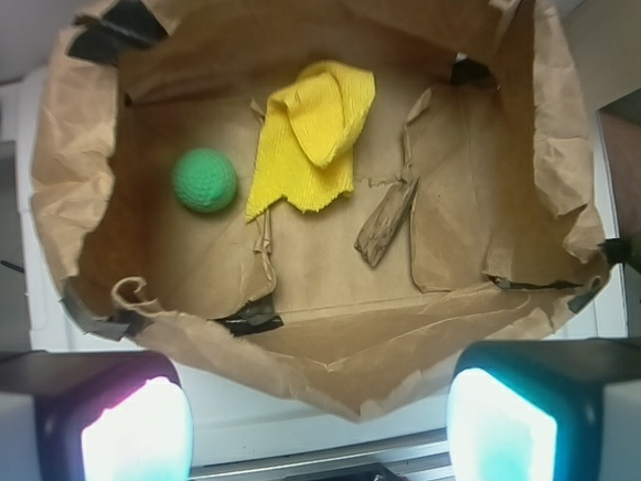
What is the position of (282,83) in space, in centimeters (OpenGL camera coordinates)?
(-2.7, 11.2, -25.8)

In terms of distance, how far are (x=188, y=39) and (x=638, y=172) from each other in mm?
504

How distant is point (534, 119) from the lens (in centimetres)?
17.4

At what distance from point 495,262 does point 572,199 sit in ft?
0.301

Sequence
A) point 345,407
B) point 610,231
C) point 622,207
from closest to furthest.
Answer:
1. point 345,407
2. point 610,231
3. point 622,207

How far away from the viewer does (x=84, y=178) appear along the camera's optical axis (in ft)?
0.471

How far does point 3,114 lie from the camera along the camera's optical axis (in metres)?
0.253

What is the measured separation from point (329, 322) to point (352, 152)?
11.5 centimetres

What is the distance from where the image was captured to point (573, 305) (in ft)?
0.455

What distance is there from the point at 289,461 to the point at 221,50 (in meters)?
0.281

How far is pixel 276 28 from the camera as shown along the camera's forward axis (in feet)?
0.744

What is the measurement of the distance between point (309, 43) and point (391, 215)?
0.421 feet

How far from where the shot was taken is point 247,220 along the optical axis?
0.248 meters

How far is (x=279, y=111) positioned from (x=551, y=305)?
0.615 feet

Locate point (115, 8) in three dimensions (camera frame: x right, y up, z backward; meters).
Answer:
(-0.088, 0.100, -0.146)

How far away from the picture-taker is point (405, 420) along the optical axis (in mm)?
252

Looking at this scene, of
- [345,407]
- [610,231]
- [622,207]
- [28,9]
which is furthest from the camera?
[622,207]

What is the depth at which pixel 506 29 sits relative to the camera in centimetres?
18.6

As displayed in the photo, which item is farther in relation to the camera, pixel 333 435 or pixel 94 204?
pixel 333 435

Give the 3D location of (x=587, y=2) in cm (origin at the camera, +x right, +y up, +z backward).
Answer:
(18.4, 16.3, -23.1)

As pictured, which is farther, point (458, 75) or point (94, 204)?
point (458, 75)

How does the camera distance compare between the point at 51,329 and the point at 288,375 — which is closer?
the point at 288,375

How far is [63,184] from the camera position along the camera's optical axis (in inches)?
5.66
